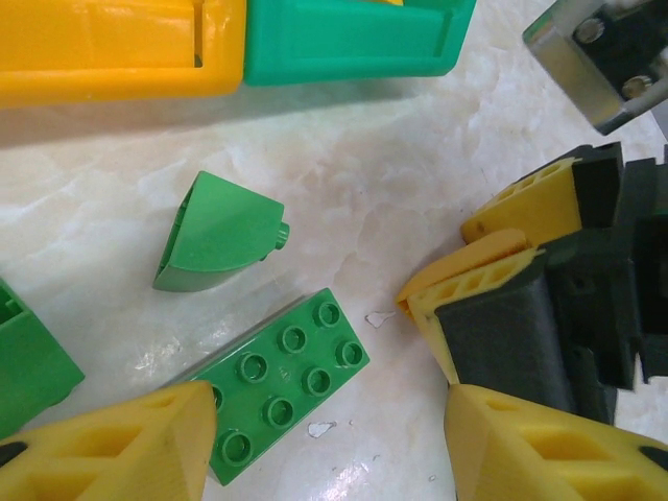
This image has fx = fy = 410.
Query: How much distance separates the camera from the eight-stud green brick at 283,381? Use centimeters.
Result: Approx. 13.2 centimeters
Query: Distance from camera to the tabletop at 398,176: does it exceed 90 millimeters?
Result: Yes
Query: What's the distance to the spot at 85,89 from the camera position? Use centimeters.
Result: Approx. 11.3 centimeters
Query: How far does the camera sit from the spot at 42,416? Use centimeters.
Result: Approx. 11.4 centimeters
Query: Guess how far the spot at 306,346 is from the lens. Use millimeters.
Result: Approx. 139 millimeters
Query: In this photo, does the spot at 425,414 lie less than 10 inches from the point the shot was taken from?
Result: Yes
